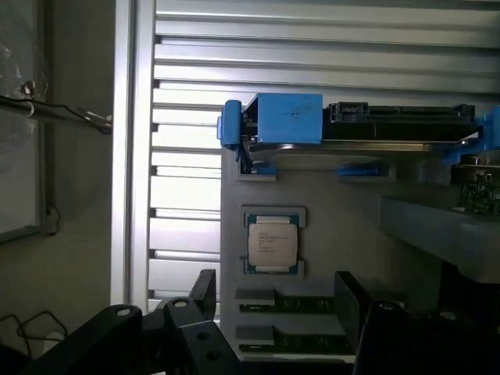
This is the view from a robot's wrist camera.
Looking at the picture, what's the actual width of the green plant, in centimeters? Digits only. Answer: Not in view.
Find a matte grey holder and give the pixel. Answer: (344, 226)
